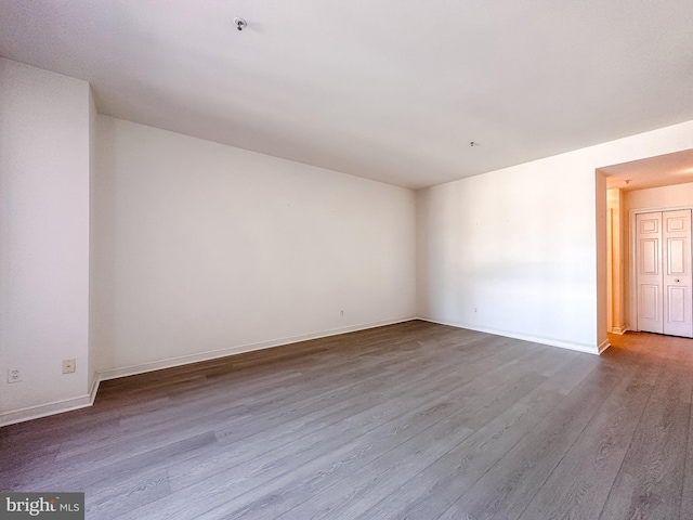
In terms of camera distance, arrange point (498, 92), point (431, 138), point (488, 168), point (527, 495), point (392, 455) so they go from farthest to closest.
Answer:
1. point (488, 168)
2. point (431, 138)
3. point (498, 92)
4. point (392, 455)
5. point (527, 495)

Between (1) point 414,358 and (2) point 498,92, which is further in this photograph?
(1) point 414,358

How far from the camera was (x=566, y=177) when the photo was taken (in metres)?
4.07

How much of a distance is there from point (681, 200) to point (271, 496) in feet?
23.0

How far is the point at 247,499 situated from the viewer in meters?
1.47

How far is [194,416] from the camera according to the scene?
2.30m

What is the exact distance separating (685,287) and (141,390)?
7.79m

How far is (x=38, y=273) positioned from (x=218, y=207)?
1827mm

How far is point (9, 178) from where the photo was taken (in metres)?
2.21

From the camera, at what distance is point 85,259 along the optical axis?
2.47 m

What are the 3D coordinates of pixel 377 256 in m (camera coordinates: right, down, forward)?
(0.61, -0.07, 5.60)

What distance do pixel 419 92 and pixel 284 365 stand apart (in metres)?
3.23

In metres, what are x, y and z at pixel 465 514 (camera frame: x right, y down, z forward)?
(0.57, 1.23, 1.38)

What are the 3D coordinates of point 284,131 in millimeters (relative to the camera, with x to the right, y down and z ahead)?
(-741, -1527, 3385)

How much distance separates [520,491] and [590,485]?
405 millimetres

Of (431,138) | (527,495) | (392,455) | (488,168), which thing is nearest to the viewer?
(527,495)

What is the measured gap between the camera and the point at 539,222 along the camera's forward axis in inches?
172

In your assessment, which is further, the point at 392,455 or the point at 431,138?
the point at 431,138

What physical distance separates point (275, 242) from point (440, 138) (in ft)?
8.66

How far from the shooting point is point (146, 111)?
2947mm

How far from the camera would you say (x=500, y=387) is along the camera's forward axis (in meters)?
2.78

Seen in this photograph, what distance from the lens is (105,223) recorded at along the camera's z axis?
306cm
